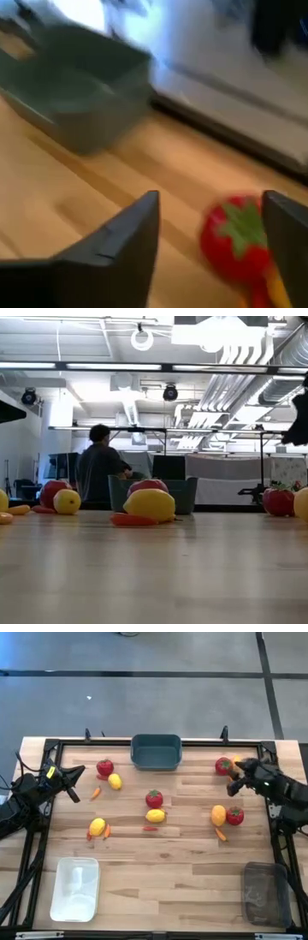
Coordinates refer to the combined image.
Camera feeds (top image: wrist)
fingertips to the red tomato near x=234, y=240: 10.6 centimetres
